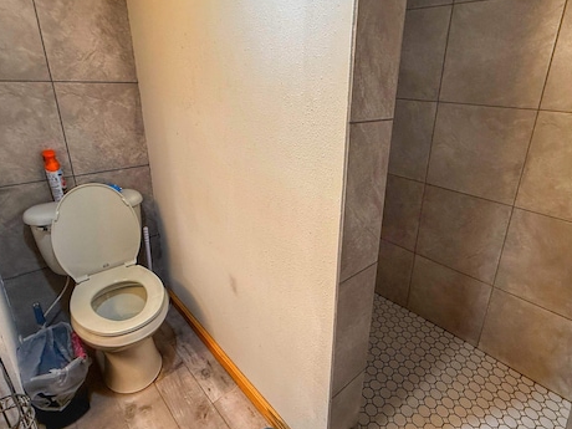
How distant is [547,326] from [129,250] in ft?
6.42

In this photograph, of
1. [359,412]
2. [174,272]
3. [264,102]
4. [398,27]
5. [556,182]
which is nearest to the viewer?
[398,27]

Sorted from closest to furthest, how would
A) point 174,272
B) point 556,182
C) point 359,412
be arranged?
point 556,182, point 359,412, point 174,272

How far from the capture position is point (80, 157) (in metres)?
1.69

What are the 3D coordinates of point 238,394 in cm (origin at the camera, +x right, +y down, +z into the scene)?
(-20, 79, 156)

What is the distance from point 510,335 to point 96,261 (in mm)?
1974

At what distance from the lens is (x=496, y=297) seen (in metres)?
1.46

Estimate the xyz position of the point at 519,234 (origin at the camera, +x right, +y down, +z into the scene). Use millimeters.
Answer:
(1014, 83, 1310)

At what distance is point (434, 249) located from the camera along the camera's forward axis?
5.42 feet

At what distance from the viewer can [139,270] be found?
1.72 meters

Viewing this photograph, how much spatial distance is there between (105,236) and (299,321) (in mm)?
1086

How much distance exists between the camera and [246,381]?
1.54 m

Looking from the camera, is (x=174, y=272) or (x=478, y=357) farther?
(x=174, y=272)

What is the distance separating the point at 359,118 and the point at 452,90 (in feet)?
3.15

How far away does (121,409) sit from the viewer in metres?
1.55

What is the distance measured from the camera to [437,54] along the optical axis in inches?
54.5

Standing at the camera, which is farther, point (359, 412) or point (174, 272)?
point (174, 272)

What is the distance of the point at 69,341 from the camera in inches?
61.7

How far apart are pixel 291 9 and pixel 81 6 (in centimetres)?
125

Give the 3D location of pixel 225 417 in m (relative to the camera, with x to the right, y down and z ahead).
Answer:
(-0.23, 0.83, 1.47)

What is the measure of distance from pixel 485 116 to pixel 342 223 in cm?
99

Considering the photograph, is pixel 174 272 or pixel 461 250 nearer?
pixel 461 250

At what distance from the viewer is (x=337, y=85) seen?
0.70m
